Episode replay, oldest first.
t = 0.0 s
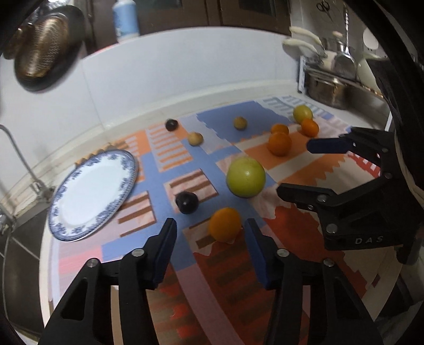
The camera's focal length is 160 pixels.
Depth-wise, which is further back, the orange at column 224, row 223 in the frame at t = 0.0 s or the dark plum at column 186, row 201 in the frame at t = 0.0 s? The dark plum
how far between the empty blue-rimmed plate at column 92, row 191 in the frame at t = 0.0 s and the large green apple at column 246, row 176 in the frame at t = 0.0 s 25.8 cm
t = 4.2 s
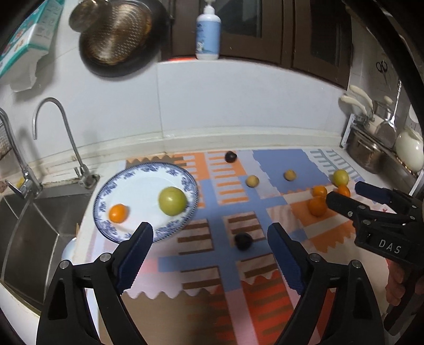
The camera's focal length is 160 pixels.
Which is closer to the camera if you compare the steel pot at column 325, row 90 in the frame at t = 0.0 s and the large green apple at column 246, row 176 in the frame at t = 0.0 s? The large green apple
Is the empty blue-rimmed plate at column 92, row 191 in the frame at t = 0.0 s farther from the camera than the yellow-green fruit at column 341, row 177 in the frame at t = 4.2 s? Nope
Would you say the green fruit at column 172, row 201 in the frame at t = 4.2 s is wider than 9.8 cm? Nope
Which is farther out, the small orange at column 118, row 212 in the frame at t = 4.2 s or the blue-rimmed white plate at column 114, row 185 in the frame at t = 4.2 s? The blue-rimmed white plate
